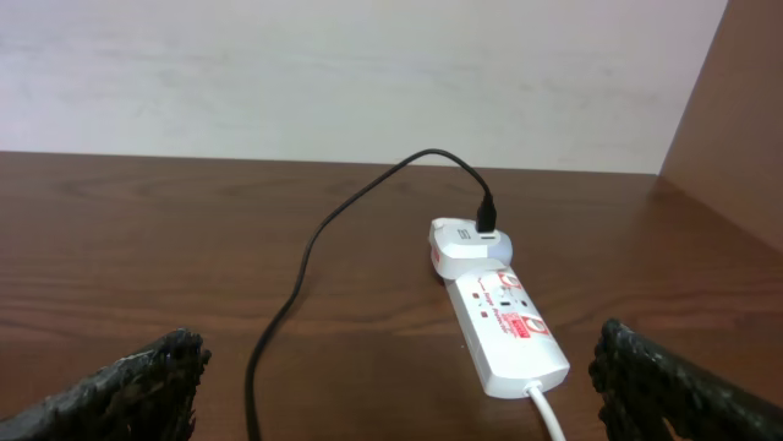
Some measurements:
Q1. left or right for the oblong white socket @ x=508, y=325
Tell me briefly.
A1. Going by the photo, right.

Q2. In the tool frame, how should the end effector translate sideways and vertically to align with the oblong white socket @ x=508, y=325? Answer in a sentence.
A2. It's 3.6 inches to the right and 5.1 inches down in the gripper's frame.

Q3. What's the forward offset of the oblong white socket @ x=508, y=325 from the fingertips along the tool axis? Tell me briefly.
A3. Around 6.7 inches to go.

